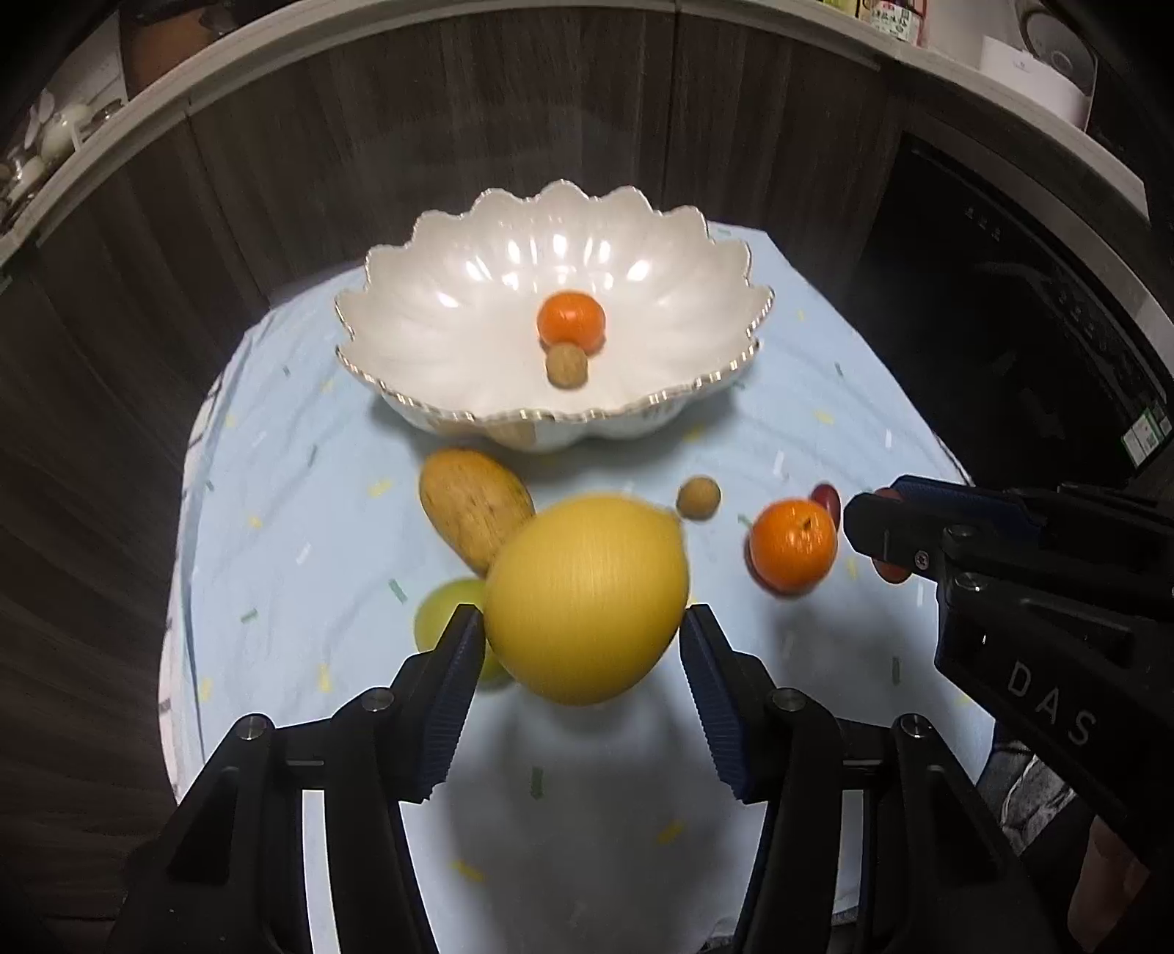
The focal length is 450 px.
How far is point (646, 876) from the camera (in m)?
0.143
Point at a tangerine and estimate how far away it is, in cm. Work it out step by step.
Location: (569, 316)
Edge pixels: (537, 315), (604, 326)
Apparent size = sqrt((604 - 537)^2 + (326 - 315)^2) = 68 px
Physical size: about 4.4 cm
Distance from the camera = focal length * physical size / apparent size = 450 * 4.4 / 68 = 29.1 cm
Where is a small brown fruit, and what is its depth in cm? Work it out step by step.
Location: (564, 359)
Edge pixels: (566, 343), (566, 389)
Apparent size = 389 - 343 = 46 px
Physical size: about 2.8 cm
Distance from the camera = focal length * physical size / apparent size = 450 * 2.8 / 46 = 27.4 cm
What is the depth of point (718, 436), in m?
0.264
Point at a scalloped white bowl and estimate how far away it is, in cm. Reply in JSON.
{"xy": [442, 329], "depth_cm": 30.9}
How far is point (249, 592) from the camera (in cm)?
20.9
